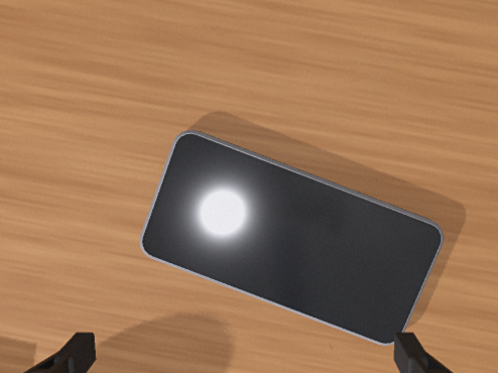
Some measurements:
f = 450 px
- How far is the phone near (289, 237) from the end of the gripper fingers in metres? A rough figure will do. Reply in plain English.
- Roughly 0.09 m.
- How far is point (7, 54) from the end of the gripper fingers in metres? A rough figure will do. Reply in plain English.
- Roughly 0.20 m.
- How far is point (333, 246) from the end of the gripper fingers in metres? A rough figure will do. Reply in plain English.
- Roughly 0.10 m.
